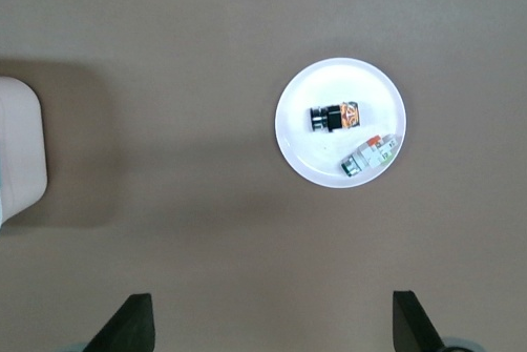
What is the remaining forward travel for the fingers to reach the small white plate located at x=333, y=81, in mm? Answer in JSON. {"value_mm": 429}
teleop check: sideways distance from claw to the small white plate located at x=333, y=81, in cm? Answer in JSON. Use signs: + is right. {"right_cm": 6.3}
